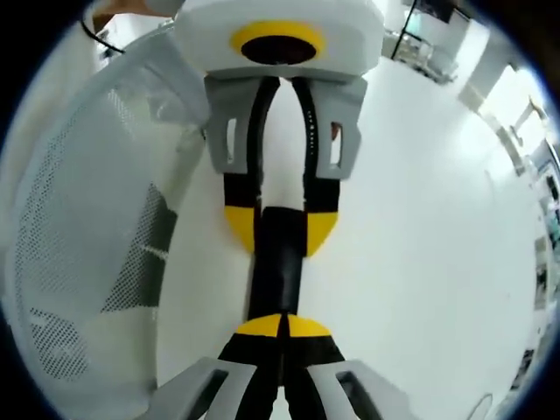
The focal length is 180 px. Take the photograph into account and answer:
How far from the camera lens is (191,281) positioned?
14.7 cm

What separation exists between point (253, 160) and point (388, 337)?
0.194m

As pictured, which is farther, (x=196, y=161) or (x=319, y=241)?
(x=196, y=161)

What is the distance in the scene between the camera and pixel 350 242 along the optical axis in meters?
0.163

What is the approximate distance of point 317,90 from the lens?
8.1cm

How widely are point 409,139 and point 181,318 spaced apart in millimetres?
370

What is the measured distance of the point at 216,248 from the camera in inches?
6.22

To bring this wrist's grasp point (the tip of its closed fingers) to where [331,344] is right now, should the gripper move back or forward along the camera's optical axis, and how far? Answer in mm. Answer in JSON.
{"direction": "back", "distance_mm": 59}

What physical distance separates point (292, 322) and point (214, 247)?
3.89 inches

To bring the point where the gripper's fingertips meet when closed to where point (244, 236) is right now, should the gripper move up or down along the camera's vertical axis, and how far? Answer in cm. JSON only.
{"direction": "up", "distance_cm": 4.5}

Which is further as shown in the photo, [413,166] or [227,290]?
[413,166]

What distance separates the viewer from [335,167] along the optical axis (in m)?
0.106

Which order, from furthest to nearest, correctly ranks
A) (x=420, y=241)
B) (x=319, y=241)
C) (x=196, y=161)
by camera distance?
(x=196, y=161) → (x=420, y=241) → (x=319, y=241)

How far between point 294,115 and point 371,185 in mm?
133

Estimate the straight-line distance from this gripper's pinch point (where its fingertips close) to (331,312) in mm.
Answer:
41

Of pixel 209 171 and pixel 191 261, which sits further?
pixel 209 171

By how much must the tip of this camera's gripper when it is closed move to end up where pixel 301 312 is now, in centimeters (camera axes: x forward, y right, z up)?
(1.5, 0.6, -2.0)

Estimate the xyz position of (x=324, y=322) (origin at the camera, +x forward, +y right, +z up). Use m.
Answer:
(0.140, 0.037, -0.085)

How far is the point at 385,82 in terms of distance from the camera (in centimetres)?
27.9

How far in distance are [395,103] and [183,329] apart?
1.517ft

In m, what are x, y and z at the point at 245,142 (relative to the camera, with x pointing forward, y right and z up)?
(0.102, -0.022, 0.049)

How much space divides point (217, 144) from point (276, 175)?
8.8cm

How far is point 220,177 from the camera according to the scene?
0.593 ft

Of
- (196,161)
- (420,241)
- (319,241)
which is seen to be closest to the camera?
(319,241)

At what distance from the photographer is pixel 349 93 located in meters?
0.079

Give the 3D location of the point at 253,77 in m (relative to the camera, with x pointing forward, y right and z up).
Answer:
(0.078, -0.015, 0.081)

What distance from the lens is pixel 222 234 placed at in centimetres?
16.2
